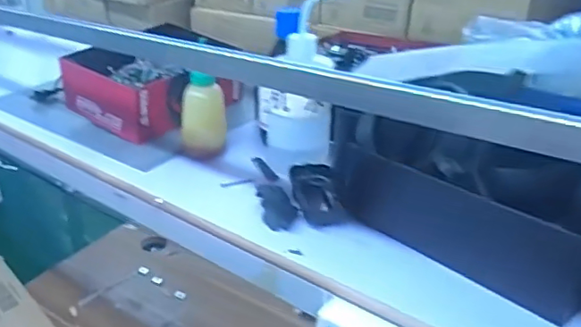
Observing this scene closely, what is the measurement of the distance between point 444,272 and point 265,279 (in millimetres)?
172

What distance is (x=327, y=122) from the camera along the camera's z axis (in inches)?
27.86

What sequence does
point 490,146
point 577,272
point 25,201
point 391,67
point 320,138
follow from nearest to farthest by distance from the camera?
point 577,272 < point 490,146 < point 320,138 < point 391,67 < point 25,201

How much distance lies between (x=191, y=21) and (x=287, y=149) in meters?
1.168

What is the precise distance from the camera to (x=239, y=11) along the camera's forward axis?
1.667 m

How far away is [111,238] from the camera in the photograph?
150.5cm

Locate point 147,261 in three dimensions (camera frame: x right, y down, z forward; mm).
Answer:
(-384, 262, 1426)

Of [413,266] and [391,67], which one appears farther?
[391,67]

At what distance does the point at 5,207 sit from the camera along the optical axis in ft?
5.535

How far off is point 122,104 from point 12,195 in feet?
3.800

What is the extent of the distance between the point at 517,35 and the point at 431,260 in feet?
1.233

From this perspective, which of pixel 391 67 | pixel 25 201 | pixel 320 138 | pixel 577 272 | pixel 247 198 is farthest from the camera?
pixel 25 201

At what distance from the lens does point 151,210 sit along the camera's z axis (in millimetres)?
656

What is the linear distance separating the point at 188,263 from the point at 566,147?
3.484 ft

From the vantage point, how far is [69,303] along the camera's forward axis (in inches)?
49.51

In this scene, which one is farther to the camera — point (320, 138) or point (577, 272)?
point (320, 138)

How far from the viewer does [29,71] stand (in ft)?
4.862

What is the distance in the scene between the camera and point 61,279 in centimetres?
135.4

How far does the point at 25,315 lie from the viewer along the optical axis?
92.2 cm

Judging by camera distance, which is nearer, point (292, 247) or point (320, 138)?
point (292, 247)

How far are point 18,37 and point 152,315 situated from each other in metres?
0.826

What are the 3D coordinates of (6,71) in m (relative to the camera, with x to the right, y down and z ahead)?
(-0.802, -0.262, 1.463)

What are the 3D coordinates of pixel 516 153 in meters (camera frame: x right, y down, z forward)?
(0.185, -0.007, 0.529)
